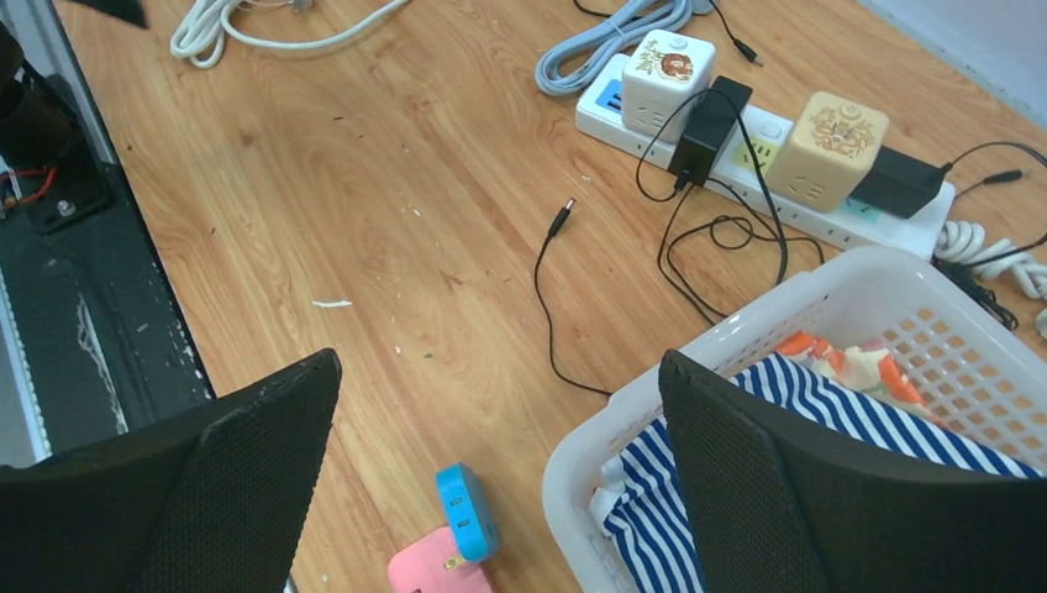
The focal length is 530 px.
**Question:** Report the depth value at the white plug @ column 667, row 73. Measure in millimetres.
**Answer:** 394

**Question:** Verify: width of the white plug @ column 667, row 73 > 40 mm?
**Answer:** yes

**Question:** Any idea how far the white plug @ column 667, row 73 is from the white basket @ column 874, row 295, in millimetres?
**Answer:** 209

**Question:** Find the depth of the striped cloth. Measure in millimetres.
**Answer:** 298

